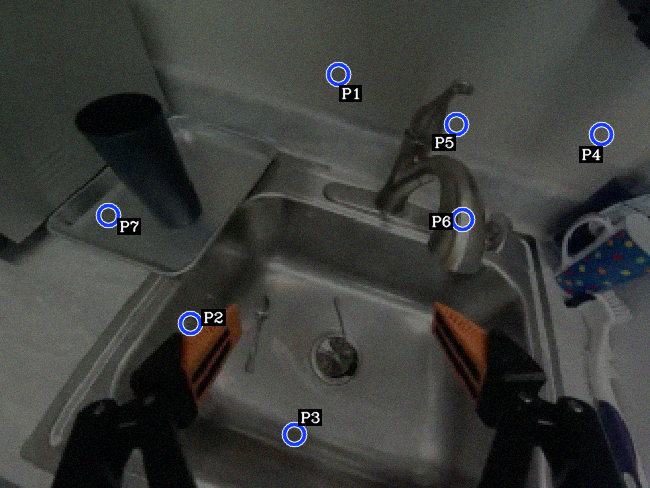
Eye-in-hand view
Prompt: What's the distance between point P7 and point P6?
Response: Around 515 mm, point to point.

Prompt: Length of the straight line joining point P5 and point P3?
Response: Looks like 634 mm.

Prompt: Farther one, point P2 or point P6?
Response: Point P2 lies farther out.

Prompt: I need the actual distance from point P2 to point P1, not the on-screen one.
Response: Just about 493 mm.

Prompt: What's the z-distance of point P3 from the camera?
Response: About 450 mm.

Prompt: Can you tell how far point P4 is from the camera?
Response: It's about 375 mm away.

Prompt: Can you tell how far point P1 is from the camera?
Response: 417 mm, roughly.

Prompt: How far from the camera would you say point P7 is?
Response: Roughly 391 mm.

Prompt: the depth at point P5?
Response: About 428 mm from the camera.

